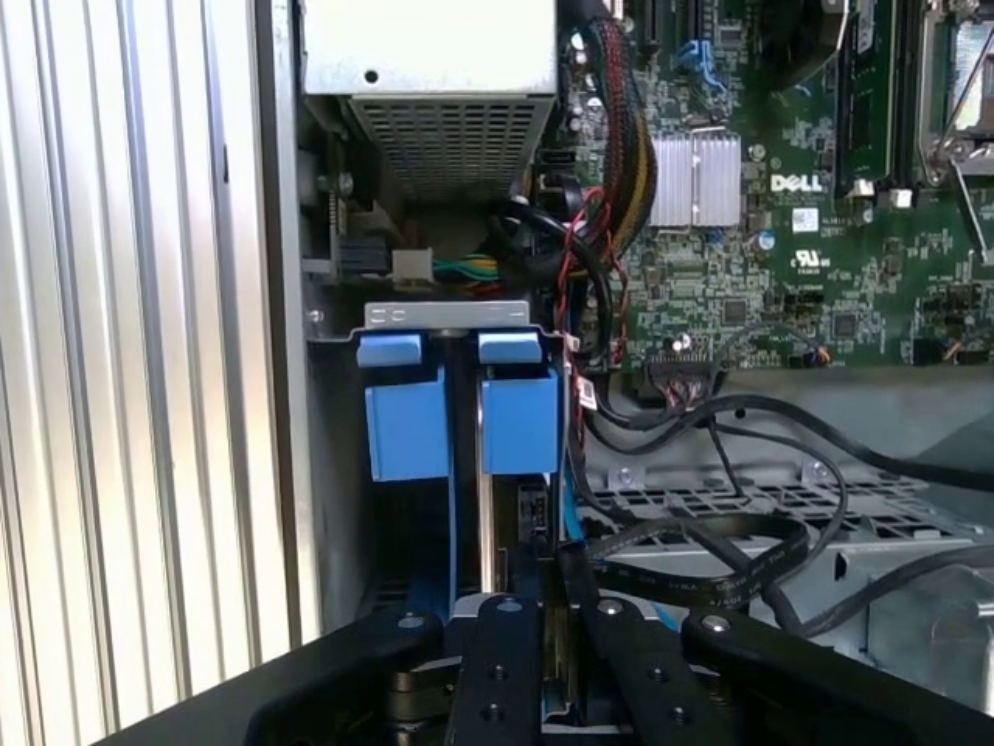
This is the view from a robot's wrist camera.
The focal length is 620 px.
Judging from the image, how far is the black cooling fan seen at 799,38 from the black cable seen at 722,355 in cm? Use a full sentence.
As the crow flies, the black cooling fan seen at 799,38 to the black cable seen at 722,355 is 14.1cm.

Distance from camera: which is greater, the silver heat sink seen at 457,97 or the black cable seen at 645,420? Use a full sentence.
Of the two, the silver heat sink seen at 457,97 and the black cable seen at 645,420, the farther is the black cable.

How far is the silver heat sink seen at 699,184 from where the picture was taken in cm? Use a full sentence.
The range from the camera to the silver heat sink seen at 699,184 is 29.7cm.

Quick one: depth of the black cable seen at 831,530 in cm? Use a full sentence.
The distance from the camera to the black cable seen at 831,530 is 23.9cm.

